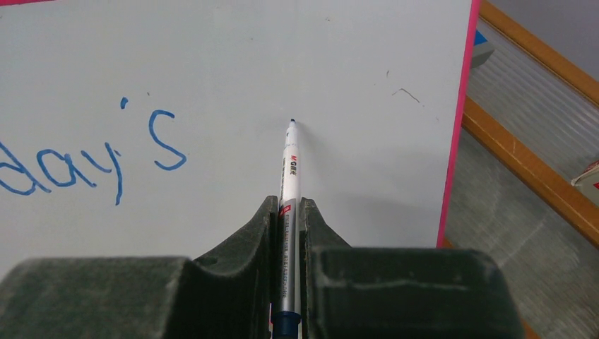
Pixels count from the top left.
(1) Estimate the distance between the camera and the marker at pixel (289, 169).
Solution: 15.6 cm
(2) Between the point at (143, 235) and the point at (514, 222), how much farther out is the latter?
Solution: 16.9 cm
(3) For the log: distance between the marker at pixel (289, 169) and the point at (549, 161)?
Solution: 23.6 cm
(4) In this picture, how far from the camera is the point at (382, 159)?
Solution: 23.9 cm
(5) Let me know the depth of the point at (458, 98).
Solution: 22.5 cm
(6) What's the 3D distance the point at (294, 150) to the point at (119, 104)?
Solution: 11.2 cm
